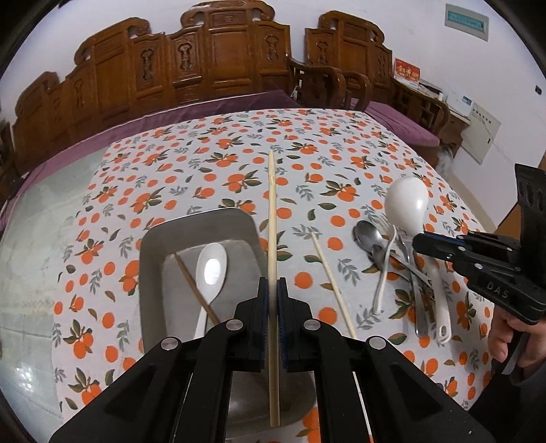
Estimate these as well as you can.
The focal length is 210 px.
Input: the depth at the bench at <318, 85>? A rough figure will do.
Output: about 72 cm
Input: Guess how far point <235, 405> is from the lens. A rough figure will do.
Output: about 14 cm
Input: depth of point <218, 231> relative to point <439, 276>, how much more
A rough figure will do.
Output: about 9 cm
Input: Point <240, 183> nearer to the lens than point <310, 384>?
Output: no
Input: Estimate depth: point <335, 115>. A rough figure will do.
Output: about 56 cm
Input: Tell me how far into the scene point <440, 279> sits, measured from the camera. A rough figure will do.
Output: about 14 cm
